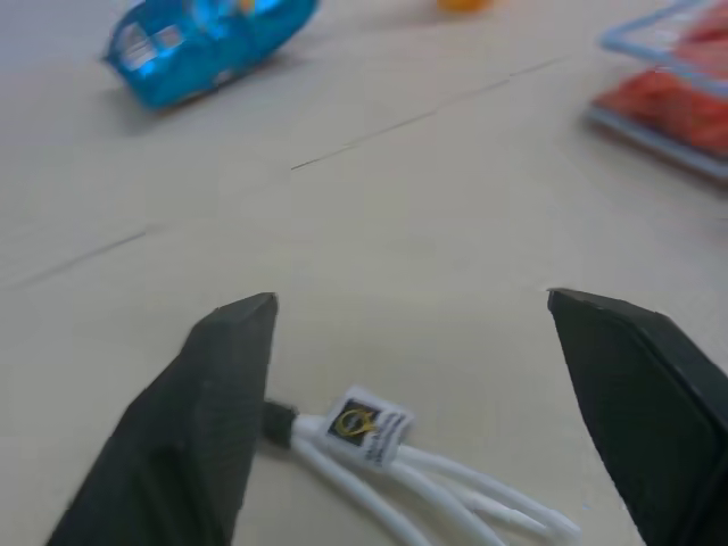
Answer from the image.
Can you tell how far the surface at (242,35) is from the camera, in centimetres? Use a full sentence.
The surface at (242,35) sits 32.1 cm from the camera.
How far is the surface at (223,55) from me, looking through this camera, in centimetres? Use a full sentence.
The camera is separated from the surface at (223,55) by 32.3 cm.
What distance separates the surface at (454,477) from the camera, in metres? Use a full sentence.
The surface at (454,477) appears at a camera distance of 0.142 m.
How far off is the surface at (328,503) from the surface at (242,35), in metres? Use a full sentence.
Between the surface at (242,35) and the surface at (328,503), the distance is 0.314 m.
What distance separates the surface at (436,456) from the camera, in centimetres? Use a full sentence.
The camera sees the surface at (436,456) at a depth of 14.7 cm.
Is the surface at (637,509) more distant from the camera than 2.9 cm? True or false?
true
